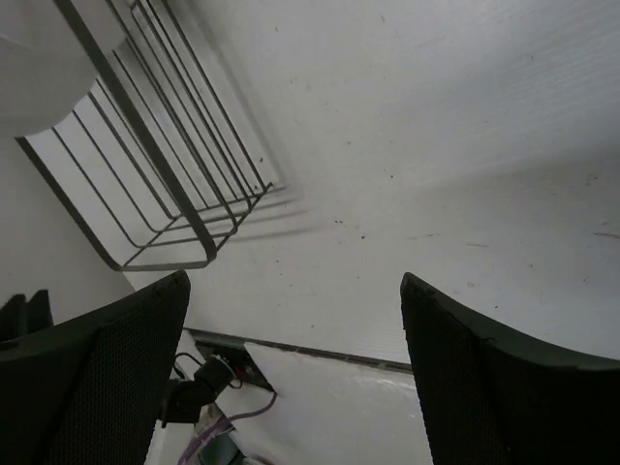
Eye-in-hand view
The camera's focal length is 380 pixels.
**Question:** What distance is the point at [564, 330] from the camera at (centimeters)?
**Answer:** 27.6 cm

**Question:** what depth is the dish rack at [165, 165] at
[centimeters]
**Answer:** 25.9 cm

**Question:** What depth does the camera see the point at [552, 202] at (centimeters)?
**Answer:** 23.1 cm

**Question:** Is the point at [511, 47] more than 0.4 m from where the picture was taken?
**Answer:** no

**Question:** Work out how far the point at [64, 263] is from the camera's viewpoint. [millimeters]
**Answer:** 835 mm

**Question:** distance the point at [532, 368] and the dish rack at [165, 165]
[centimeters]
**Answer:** 25.1 cm

